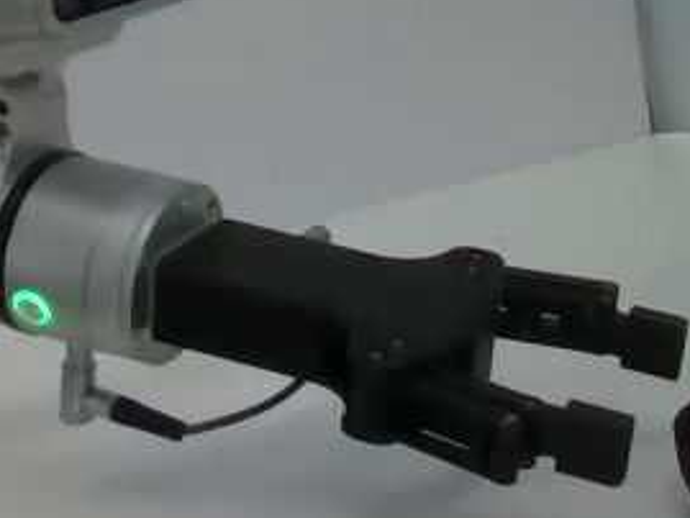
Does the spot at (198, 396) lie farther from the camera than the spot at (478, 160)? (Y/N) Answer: N
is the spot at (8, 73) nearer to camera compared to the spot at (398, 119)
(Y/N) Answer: Y
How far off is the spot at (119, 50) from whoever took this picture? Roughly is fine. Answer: 33 in
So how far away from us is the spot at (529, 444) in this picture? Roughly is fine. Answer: 16 in
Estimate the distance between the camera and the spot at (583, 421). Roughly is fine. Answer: 16 in
